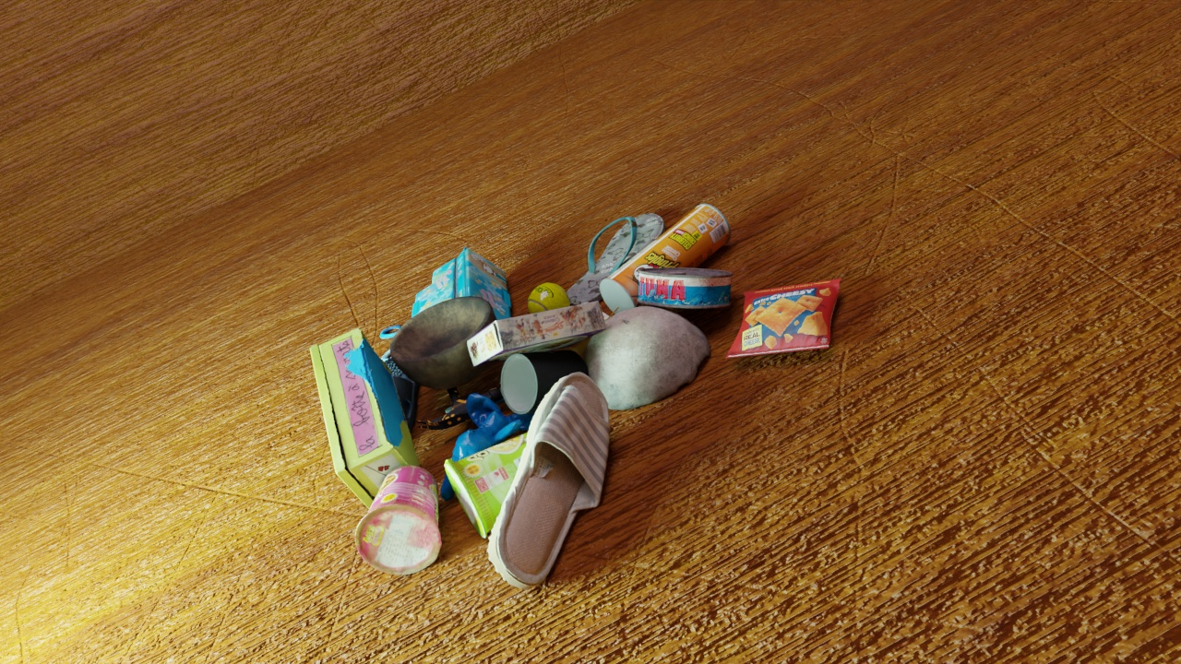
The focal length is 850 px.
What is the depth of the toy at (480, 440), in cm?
109.5
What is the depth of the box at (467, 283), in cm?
141.6
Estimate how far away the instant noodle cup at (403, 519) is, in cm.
101.2
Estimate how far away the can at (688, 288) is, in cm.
117.3
